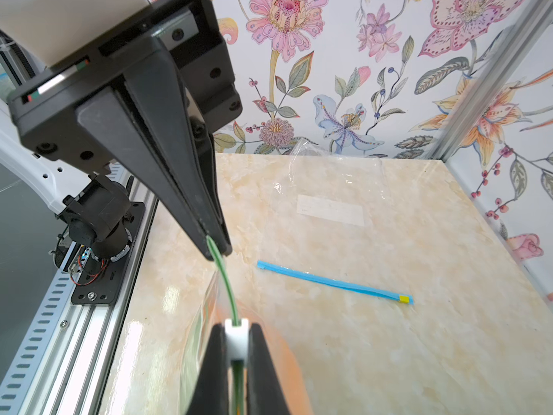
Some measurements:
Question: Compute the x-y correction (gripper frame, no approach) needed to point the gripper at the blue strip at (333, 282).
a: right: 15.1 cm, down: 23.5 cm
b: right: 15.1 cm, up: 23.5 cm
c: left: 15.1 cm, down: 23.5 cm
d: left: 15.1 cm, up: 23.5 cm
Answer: a

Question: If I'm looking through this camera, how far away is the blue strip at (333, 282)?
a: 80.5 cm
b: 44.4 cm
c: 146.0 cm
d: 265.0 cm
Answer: b

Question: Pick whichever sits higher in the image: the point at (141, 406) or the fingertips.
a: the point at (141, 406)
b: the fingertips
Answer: b

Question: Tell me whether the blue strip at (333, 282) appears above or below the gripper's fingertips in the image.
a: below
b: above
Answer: b

